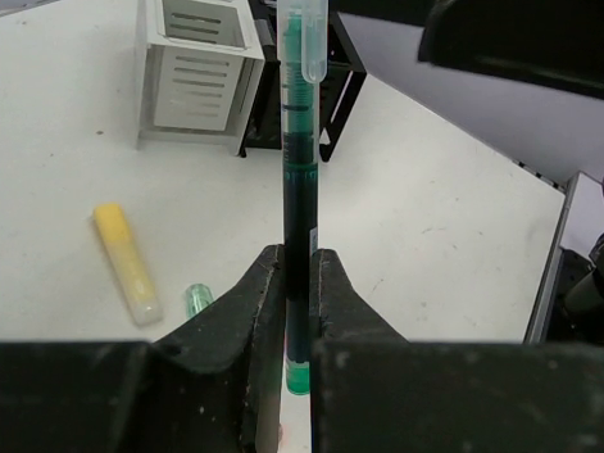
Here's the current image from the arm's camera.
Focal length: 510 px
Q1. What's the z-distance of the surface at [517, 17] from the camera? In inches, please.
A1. 4 in

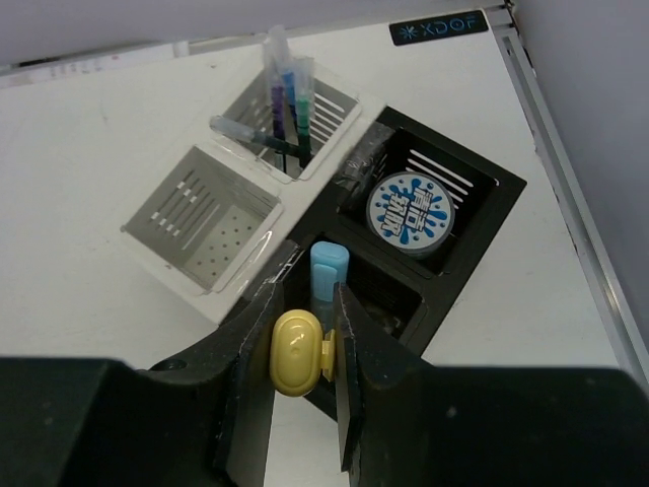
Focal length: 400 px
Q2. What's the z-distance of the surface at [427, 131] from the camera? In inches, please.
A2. 11 in

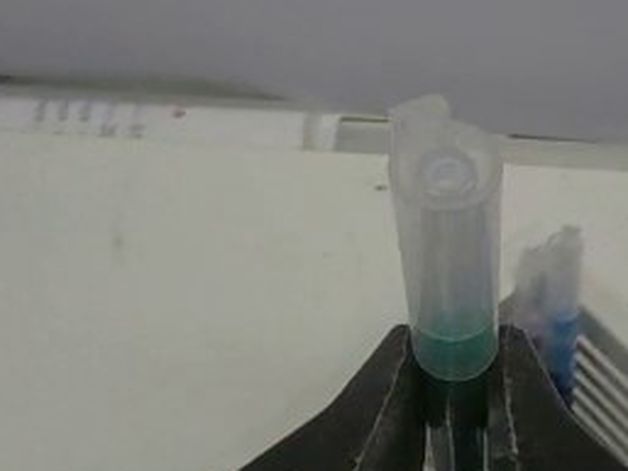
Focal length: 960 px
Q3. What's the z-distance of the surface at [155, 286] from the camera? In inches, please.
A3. 19 in

